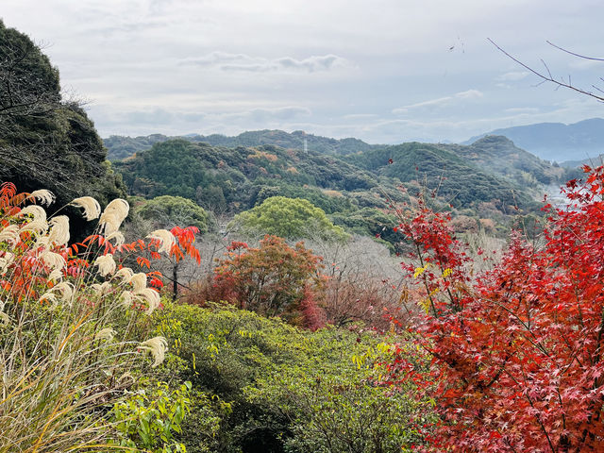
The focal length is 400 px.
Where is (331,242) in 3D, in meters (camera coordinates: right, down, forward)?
(1.78, 0.93, 24.17)

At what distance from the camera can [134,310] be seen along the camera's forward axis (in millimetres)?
3750

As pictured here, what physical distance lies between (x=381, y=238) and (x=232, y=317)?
27.6 metres

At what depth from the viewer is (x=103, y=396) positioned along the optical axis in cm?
299

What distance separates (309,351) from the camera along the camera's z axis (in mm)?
7410

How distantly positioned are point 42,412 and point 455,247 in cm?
406

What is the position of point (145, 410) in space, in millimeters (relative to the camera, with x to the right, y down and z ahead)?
(-975, 1146, 2525)

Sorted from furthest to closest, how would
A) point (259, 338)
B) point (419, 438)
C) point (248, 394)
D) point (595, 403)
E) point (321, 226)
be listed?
point (321, 226), point (259, 338), point (248, 394), point (419, 438), point (595, 403)

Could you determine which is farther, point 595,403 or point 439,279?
point 439,279

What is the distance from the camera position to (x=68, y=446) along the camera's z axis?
2.11 meters

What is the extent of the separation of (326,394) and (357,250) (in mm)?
17271

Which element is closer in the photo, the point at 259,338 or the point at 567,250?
the point at 567,250

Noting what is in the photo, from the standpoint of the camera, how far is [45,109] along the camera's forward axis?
827 cm

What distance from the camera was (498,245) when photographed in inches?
831

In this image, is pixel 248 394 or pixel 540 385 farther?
pixel 248 394

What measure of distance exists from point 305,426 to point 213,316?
116 inches

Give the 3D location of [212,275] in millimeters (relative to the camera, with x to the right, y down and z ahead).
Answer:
(-3158, 1721, 14328)

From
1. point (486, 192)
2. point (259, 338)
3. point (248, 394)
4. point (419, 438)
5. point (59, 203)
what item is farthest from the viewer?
point (486, 192)

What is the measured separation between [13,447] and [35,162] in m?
7.30

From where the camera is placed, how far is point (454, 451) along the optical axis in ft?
9.43

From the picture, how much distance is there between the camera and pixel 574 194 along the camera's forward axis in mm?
3240

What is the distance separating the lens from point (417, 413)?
12.7ft

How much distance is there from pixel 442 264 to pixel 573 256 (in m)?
1.47
